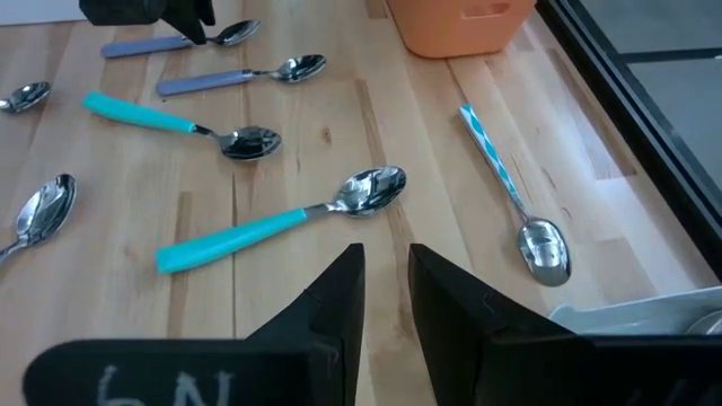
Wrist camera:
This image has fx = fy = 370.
Prompt: Along the tool's pointing axis, how far past the tip is the spoon bowl at pixel column 46, row 209?
Response: 15.7 cm

Prompt: Please say distance from gripper finger tip until the teal handle at pixel column 178, row 257.
Response: 20.3 cm

Prompt: How much further along its pointing direction must the tool tip go to reach the level of the teal-handled spoon at pixel column 369, row 191?
Response: 17.7 cm

Prompt: is it lined up with the teal-handled spoon at pixel column 369, row 191 within 2 cm or not
Response: no

Prompt: Must the end effector translate rightward to align with the spoon bowl at pixel column 46, row 209?
Response: no

